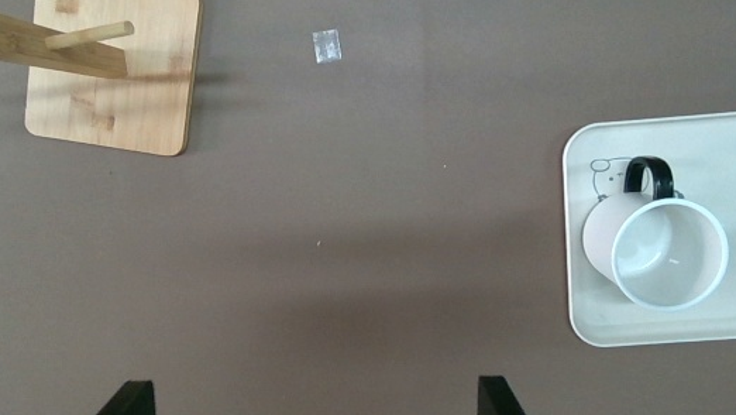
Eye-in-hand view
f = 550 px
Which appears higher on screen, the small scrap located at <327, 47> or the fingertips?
The small scrap located at <327, 47> is higher in the image.
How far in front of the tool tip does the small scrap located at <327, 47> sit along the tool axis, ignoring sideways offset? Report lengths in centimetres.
The small scrap located at <327, 47>: 37.9 cm.
